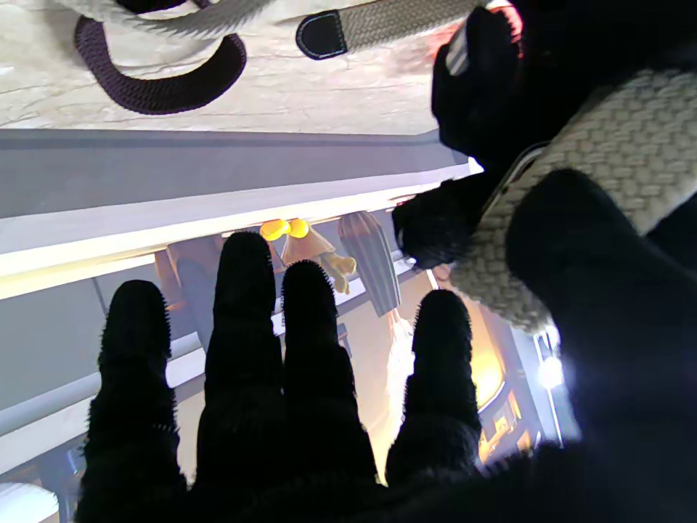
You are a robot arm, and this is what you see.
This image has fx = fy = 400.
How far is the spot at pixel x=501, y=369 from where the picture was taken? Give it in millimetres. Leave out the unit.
1025
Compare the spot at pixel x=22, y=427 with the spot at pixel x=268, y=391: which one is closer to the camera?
spot at pixel x=268, y=391
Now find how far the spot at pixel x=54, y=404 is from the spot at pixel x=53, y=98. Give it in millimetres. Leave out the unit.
257
